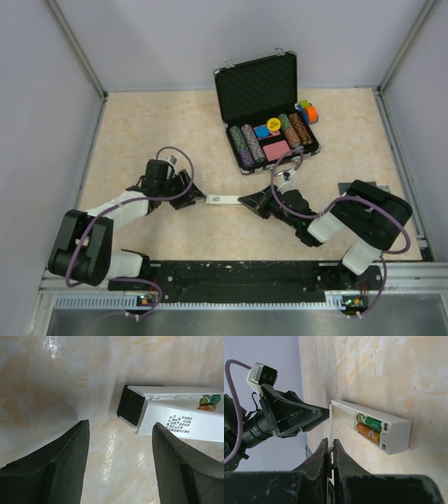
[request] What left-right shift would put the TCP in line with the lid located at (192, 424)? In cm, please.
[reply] right: 6.3 cm
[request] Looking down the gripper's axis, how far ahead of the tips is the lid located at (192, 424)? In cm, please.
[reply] 1.9 cm
